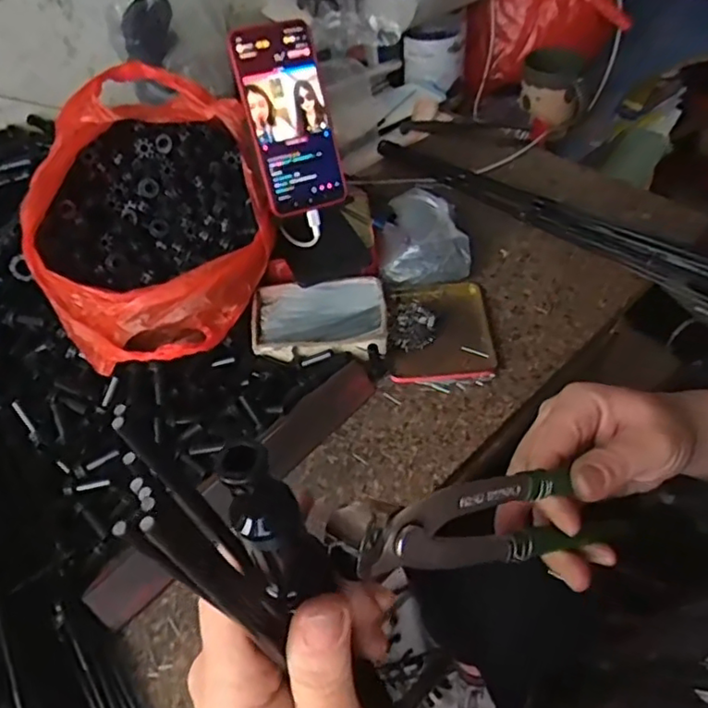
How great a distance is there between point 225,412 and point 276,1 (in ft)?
2.109

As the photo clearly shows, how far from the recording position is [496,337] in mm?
600

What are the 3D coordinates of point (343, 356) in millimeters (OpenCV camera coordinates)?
(-10, 2, 577)

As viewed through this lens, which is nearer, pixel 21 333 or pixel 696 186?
pixel 21 333

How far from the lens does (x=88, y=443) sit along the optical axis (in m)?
0.520

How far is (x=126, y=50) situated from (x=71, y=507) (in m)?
0.529

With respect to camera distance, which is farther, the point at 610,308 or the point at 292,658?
the point at 610,308

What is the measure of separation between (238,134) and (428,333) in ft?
0.852

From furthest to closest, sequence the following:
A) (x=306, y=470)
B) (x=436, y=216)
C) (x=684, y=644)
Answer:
(x=436, y=216) > (x=306, y=470) > (x=684, y=644)

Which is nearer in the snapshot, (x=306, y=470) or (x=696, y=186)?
(x=306, y=470)

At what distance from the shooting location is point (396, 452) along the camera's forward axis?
528 mm

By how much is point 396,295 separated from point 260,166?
0.193 m

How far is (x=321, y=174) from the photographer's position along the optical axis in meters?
0.587

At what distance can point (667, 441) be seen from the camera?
28.7cm

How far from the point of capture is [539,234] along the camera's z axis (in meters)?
0.700

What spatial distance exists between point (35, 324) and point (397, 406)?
34.7 centimetres

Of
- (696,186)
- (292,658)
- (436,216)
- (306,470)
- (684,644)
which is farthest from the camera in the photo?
(696,186)

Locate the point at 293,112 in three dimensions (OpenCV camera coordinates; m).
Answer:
(-0.055, -0.221, 0.561)

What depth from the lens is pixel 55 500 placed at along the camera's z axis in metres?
0.492

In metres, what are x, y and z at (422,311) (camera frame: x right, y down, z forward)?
(0.068, -0.043, 0.609)

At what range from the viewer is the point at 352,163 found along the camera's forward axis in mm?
829

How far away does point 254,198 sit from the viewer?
582 millimetres

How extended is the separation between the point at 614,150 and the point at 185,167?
753 millimetres
